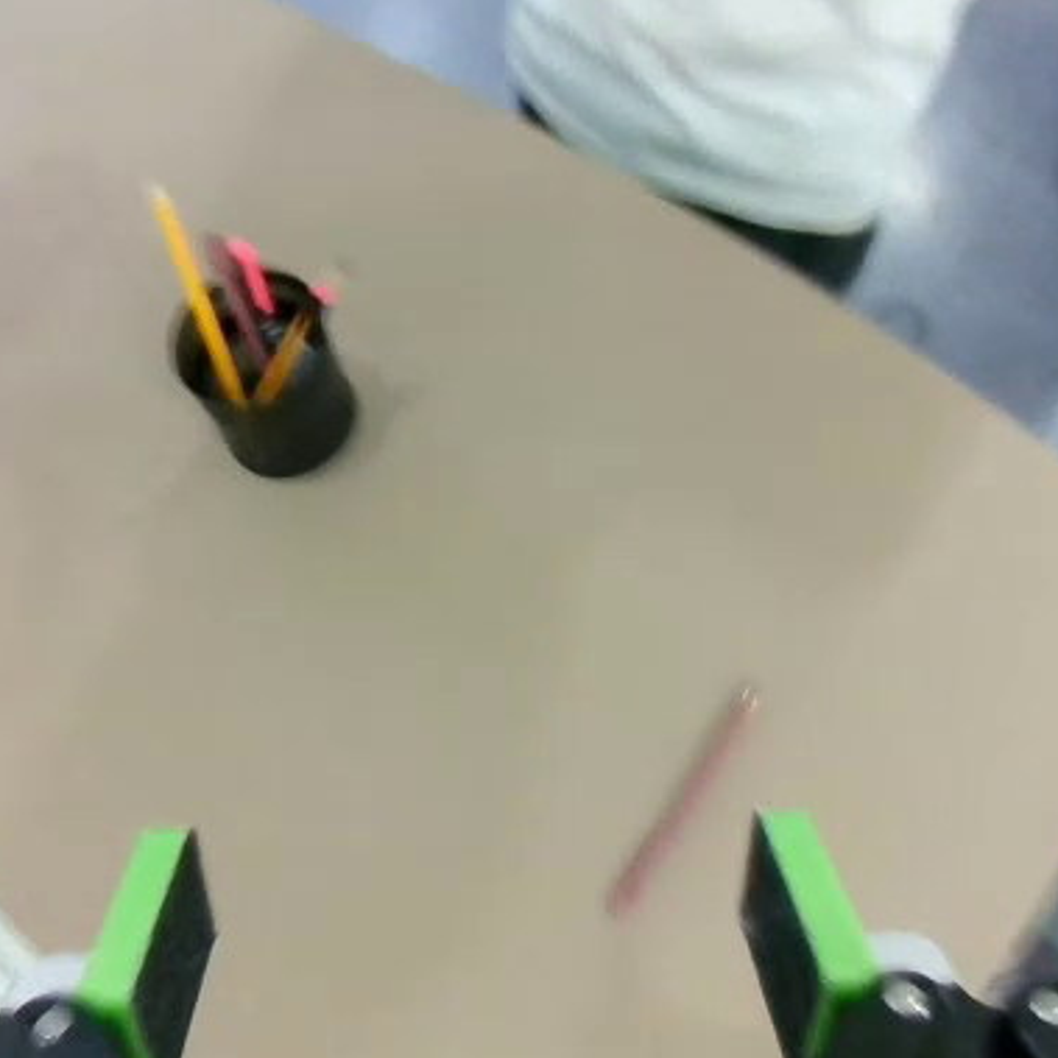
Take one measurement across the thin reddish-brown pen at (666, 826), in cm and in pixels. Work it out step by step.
True span ~ 13.9 cm
Edge pixels: (611, 913), (755, 690)
Span in pixels = sqrt((755 - 611)**2 + (913 - 690)**2) = 265 px
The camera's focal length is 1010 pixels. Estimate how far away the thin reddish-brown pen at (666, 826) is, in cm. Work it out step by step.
Depth = focal length * true span / span in pixels = 1010 * 13.9 / 265 = 53.0 cm
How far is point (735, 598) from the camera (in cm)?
53.9
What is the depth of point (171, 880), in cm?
12.5
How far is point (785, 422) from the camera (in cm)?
56.8
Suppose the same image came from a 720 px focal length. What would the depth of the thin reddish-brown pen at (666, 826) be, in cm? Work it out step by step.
Depth = focal length * true span / span in pixels = 720 * 13.9 / 265 = 37.8 cm
